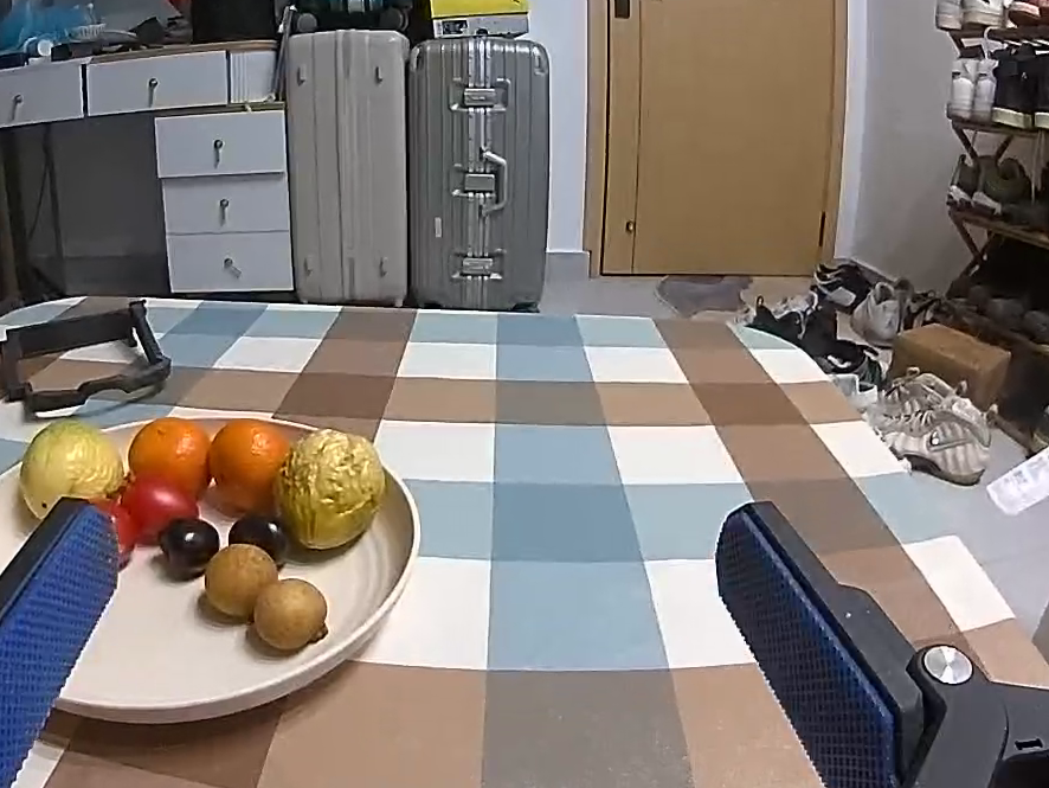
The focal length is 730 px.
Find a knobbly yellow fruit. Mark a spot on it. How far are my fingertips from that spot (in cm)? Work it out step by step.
Where the fingertips would meet: pixel (424, 510), depth ≈ 12.9 cm
Knobbly yellow fruit: pixel (327, 486), depth ≈ 27.5 cm
Ahead = object depth − fingertip depth = 27.5 − 12.9 = 14.6 cm
Right of the fingertips ≈ -3.6 cm
Down from the fingertips ≈ 3.2 cm
Distance = √(ahead² + right² + down²) = √(14.6² + (-3.6)² + 3.2²) = 15.4 cm
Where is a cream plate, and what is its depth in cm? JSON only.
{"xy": [156, 662], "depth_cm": 22.2}
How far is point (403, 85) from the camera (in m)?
1.703
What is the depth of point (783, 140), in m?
2.183
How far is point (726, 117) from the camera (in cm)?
217.1
